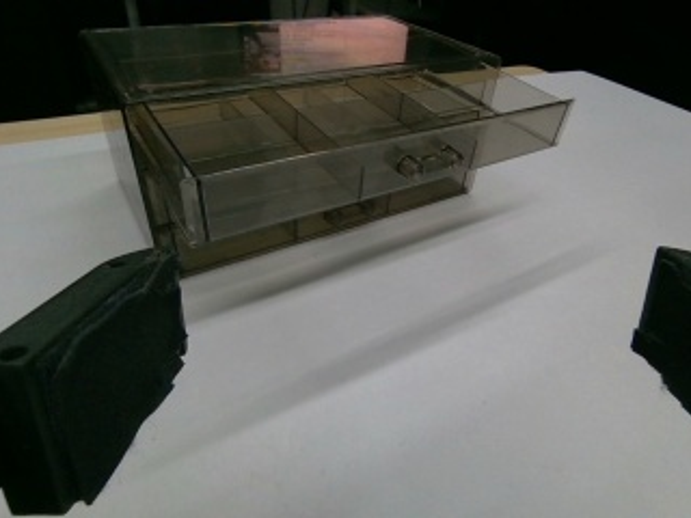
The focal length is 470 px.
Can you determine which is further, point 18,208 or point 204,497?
point 18,208

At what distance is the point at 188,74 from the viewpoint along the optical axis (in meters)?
0.30

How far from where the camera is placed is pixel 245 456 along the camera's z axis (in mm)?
189

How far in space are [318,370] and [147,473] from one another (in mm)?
80

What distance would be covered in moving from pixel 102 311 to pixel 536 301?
250mm

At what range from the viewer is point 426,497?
0.18m

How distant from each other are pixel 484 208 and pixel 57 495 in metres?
0.33

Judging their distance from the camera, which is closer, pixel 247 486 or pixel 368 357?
pixel 247 486

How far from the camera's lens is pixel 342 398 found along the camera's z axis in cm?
21.3

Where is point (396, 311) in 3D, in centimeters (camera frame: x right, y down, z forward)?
(2.8, 2.9, 25.8)

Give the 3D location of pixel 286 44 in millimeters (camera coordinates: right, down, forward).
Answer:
(-41, -151, 333)

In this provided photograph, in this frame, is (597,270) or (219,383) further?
(597,270)

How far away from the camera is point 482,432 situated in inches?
7.95

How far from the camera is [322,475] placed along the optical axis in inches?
7.26

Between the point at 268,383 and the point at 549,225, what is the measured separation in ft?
0.77

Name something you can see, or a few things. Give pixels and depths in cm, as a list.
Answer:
- box (279, 65): 32.5 cm

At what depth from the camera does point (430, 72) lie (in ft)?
1.08

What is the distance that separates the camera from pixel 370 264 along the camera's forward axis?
289mm
